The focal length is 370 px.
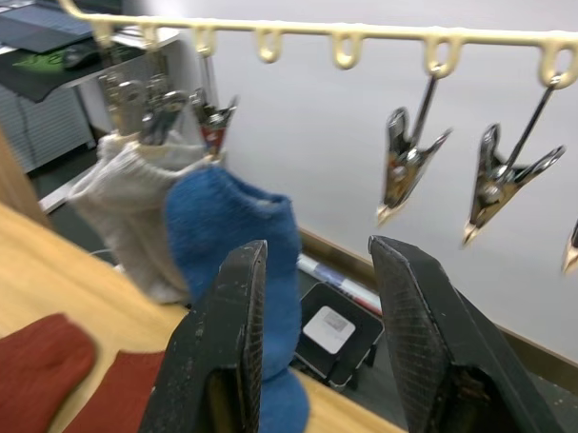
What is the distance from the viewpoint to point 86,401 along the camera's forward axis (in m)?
0.27

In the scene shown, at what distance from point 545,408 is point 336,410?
0.24 m

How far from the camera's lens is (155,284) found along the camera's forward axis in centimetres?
32.2

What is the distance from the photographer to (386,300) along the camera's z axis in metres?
0.09

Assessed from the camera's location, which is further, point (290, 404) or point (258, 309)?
point (290, 404)

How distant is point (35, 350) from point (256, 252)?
0.946 ft

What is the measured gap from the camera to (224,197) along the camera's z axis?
0.21 metres

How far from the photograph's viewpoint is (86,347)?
295 mm

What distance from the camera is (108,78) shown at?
20.5 centimetres

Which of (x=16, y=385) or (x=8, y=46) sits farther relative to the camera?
(x=8, y=46)

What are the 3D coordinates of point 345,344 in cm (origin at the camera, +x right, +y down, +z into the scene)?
(14.4, 32.8, 95.8)

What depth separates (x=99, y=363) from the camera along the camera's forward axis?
0.29 m

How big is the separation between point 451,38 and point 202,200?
5.88 inches

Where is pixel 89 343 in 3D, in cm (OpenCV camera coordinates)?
(-16.1, 10.3, 29.9)

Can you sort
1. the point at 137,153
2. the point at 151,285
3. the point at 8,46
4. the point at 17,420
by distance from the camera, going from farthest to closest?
the point at 8,46
the point at 151,285
the point at 17,420
the point at 137,153

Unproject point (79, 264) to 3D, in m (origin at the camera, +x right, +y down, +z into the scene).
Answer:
(-0.207, 0.047, 0.366)

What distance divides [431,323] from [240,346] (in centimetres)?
3.3

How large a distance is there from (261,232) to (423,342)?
6.25 inches

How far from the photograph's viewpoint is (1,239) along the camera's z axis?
38.5cm

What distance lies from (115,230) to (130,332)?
0.10m

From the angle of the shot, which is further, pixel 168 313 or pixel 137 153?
pixel 168 313

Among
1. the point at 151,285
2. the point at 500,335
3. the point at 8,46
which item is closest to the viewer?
the point at 500,335

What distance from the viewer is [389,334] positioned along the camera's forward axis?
0.09 meters
